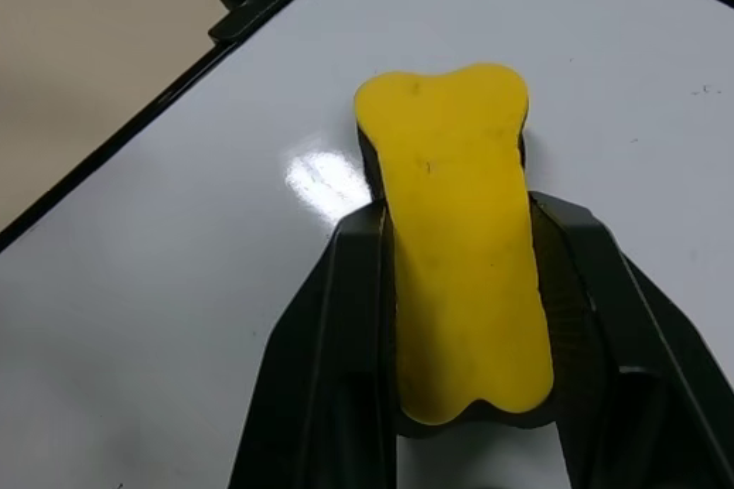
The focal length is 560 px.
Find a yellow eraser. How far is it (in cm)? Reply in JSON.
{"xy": [473, 341], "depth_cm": 8.9}
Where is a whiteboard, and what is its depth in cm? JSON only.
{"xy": [705, 133], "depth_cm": 11.7}
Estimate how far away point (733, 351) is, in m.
0.099
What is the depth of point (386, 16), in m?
0.137
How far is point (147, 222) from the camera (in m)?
0.118
